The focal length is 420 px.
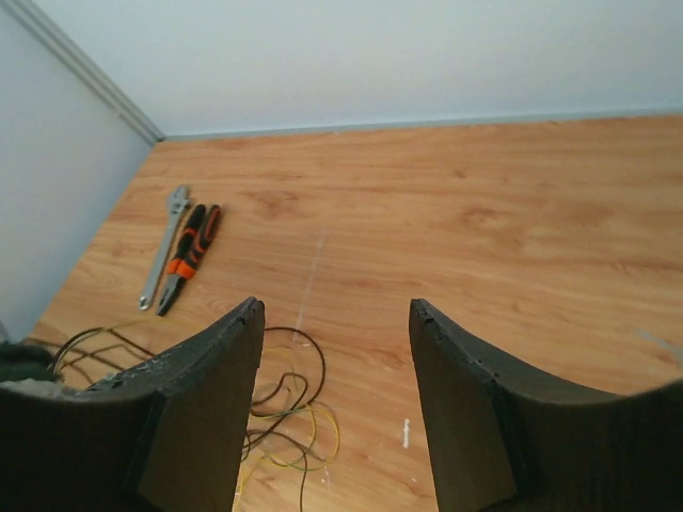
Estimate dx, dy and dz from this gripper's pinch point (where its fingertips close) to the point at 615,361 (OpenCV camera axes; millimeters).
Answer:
(250, 75, 212)

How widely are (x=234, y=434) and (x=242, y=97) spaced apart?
73.4 cm

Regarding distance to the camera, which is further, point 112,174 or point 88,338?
point 112,174

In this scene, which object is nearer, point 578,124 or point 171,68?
point 578,124

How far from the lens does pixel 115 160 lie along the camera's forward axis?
903 millimetres

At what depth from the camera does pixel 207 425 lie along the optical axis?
86mm

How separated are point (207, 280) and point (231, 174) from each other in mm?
218

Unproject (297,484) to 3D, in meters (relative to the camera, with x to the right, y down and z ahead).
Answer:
(-0.042, 0.236, 0.420)

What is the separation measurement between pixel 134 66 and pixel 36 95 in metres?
0.19

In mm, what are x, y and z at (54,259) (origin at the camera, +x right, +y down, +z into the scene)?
(-565, 13, 819)

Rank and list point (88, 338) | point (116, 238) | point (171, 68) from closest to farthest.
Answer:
1. point (88, 338)
2. point (171, 68)
3. point (116, 238)

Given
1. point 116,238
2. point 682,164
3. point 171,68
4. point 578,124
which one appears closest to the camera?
point 682,164

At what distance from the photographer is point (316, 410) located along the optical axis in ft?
1.48

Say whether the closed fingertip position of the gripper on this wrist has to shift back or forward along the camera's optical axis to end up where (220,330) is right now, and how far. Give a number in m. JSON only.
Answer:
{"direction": "back", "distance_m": 0.039}

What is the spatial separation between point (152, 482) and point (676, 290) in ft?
1.48

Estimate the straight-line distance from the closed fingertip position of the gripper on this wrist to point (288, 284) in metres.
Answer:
0.42

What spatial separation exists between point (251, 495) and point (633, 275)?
0.44 m

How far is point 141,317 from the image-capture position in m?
0.65

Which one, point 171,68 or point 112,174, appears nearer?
point 171,68

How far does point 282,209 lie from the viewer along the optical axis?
2.115 feet

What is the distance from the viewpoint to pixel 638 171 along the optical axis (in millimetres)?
440

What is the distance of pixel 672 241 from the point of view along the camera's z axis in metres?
0.39

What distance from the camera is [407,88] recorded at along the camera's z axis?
0.59 metres

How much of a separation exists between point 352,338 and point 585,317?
0.781 feet

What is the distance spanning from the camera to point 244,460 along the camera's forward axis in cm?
45.5

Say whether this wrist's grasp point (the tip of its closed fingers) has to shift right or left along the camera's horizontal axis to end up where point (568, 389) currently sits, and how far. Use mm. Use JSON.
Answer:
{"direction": "right", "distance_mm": 45}

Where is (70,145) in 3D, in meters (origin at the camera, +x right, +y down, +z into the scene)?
(-0.536, -0.216, 0.824)
